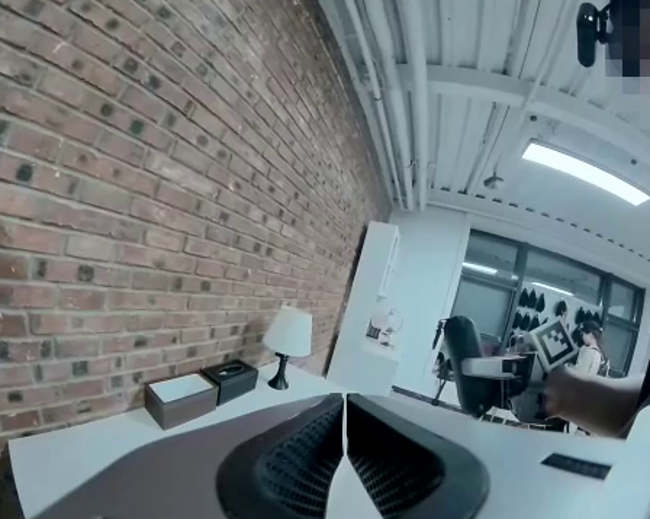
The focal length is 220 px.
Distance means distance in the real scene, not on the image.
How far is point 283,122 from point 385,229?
4.575 feet

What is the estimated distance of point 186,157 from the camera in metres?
0.548

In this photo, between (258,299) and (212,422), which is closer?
(212,422)

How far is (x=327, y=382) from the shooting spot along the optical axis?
106.9cm

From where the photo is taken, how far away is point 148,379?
0.517m

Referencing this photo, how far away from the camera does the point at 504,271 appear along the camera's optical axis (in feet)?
8.936

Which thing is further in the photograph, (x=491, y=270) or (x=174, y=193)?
(x=491, y=270)

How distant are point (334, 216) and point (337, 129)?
56.1 cm

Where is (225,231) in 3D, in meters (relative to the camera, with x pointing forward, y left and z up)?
(0.735, 0.346, 0.102)

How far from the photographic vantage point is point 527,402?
20.8 centimetres

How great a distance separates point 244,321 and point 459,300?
3040 millimetres

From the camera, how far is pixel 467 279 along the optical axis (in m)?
2.874

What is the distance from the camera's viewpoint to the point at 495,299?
2.675m

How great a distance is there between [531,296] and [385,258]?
2725mm

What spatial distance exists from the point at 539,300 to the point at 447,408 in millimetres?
2189

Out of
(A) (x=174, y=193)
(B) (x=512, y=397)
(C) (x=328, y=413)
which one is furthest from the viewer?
(A) (x=174, y=193)

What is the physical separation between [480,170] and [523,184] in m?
0.663

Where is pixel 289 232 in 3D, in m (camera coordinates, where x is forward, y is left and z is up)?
(1.078, 0.176, 0.134)

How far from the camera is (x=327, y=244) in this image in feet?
4.874

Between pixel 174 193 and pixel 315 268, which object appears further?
pixel 315 268

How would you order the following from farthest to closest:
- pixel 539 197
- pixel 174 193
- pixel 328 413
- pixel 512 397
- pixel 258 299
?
pixel 539 197 → pixel 258 299 → pixel 174 193 → pixel 512 397 → pixel 328 413

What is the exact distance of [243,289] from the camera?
0.863 metres

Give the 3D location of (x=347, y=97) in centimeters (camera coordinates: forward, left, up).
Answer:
(127.2, -13.0, 106.4)
